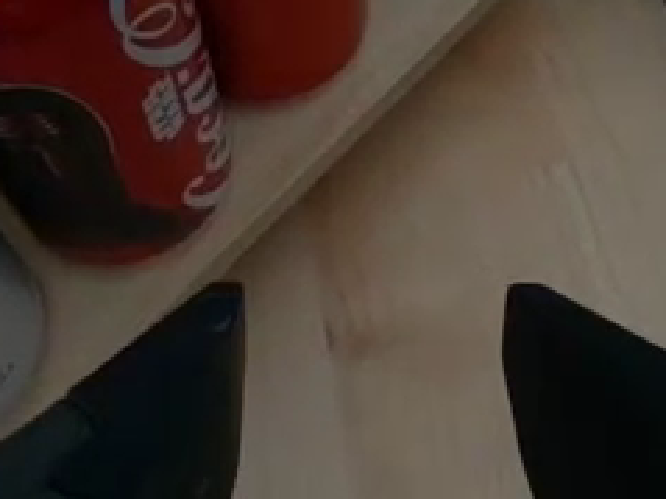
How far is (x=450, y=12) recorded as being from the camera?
288 millimetres

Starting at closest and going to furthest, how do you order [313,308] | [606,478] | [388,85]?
[606,478] < [388,85] < [313,308]

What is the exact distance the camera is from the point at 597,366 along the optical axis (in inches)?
3.30

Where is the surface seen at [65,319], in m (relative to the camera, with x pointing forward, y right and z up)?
(0.231, -0.069, -0.018)

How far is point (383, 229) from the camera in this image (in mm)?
309

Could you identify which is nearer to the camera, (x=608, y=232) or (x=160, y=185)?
(x=160, y=185)

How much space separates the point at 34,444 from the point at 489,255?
0.814ft

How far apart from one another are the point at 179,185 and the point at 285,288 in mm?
92

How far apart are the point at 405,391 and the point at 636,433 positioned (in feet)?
0.691

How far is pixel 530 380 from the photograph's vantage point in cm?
9.9

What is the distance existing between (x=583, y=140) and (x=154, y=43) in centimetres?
19.2

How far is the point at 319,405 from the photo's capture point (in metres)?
0.284

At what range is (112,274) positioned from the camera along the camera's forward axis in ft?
0.773

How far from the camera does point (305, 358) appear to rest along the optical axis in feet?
0.955

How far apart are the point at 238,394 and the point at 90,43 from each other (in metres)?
0.087

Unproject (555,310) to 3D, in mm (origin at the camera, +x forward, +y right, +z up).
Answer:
(98, 24, -6)

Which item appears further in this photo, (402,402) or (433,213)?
(433,213)

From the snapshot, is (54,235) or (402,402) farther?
(402,402)

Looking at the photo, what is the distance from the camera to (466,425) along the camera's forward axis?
280 mm

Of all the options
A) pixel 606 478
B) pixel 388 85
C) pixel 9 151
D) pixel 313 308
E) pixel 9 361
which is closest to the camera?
pixel 606 478

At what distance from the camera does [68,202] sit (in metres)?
0.203

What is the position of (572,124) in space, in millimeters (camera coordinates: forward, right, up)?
(324, 85, 45)

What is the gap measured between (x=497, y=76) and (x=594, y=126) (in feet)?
0.130
